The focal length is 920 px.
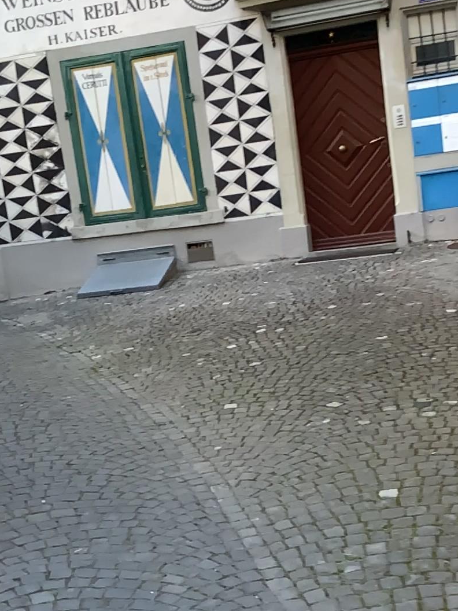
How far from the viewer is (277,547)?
321 cm

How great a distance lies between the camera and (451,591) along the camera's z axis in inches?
107

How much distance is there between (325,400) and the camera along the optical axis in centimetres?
480

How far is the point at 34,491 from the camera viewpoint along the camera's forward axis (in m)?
3.98

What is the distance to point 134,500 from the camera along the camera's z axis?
381 centimetres

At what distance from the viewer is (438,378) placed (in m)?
4.76

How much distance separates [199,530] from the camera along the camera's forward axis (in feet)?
11.3
